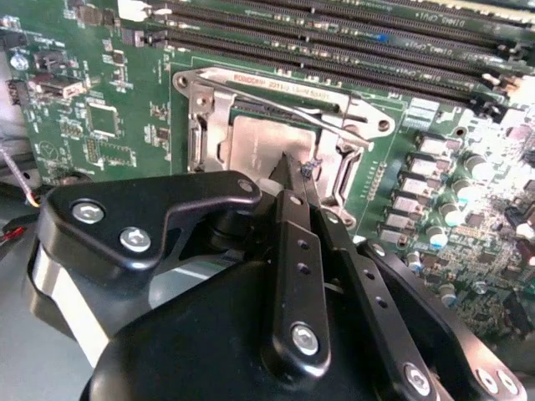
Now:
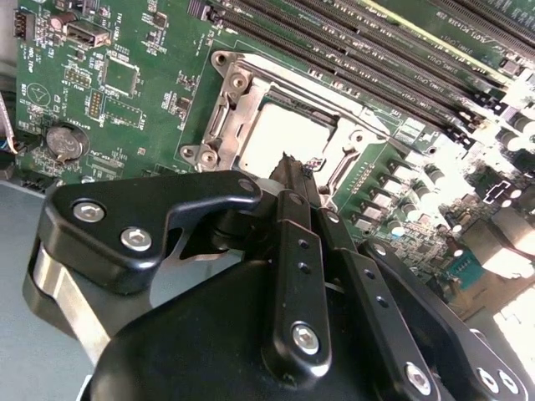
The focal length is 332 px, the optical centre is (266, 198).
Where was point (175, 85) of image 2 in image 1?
[151, 117]
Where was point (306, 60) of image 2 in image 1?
[266, 59]
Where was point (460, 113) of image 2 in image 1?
[483, 76]
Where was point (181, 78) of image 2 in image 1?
[153, 108]
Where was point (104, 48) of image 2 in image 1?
[82, 96]
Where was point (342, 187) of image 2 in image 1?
[352, 195]
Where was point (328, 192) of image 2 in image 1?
[336, 203]
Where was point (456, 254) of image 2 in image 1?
[531, 262]
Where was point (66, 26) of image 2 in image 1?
[39, 85]
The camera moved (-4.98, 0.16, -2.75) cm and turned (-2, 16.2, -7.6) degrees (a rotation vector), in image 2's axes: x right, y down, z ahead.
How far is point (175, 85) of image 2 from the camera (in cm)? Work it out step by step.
Same point in image 1: (151, 117)
Lens distortion: small
Corrected for the turn = (151, 117) rotated by (2, -16.2, 7.6) degrees = (45, 67)
Shift in x = 45 - 175 = -130 px
Pixels from centre = 45 - 266 = -221 px
Depth = (focal length * move right - pixels from centre * move ahead) / shift = (332 * (-4.98) - (-221) * (-2.75)) / (-130) = (-1653.36 - 607.75) / (-130) = -2261.11 / (-130) = 17.4 cm
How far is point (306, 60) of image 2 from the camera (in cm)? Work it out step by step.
Same point in image 1: (266, 59)
Lens distortion: small
Corrected for the turn = (266, 59) rotated by (2, -16.2, 7.6) degrees = (190, 35)
Shift in x = 190 - 306 = -116 px
Pixels from centre = 190 - 266 = -76 px
Depth = (focal length * move right - pixels from centre * move ahead) / shift = (332 * (-4.98) - (-76) * (-2.75)) / (-116) = (-1653.36 - 209) / (-116) = -1862.36 / (-116) = 16.1 cm
